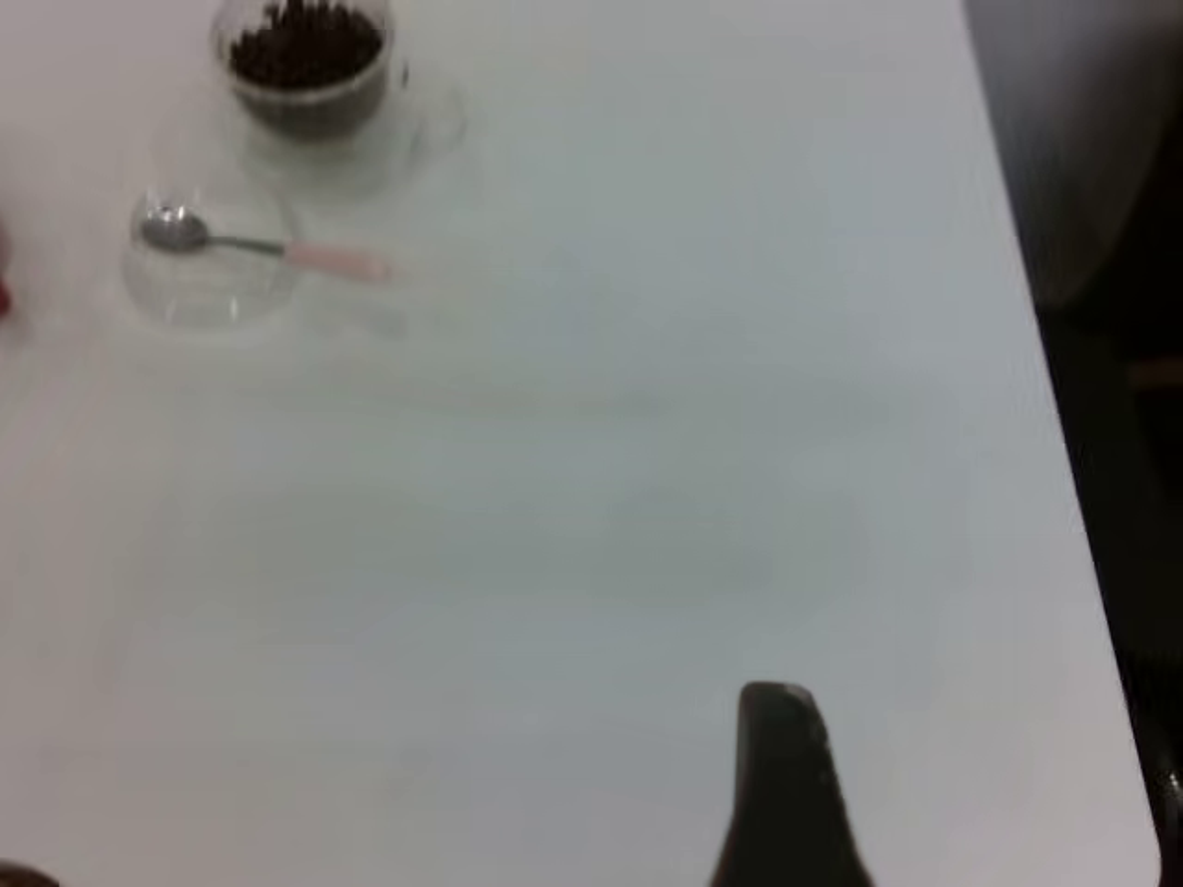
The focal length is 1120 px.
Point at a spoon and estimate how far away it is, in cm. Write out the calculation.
Position in the image: (170, 226)
Edge pixels: (139, 221), (391, 272)
Size in the image = sqrt((391 - 139)^2 + (272 - 221)^2) = 257 px
True size ≈ 12.8 cm
Distance from the camera = focal length * true size / size in the image = 1120 * 12.8 / 257 = 55.8 cm
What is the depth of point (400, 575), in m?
0.483
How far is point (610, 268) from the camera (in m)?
0.563
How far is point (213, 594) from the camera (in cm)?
47.7
